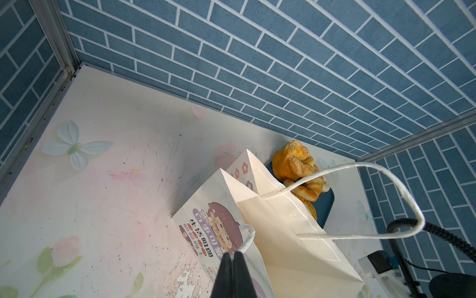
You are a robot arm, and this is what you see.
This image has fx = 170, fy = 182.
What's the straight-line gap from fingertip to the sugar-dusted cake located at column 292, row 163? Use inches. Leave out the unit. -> 16.9
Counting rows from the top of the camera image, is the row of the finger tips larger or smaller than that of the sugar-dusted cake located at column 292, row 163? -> larger
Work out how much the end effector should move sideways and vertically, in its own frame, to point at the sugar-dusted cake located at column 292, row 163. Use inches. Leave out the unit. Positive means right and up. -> (7.0, -5.2)
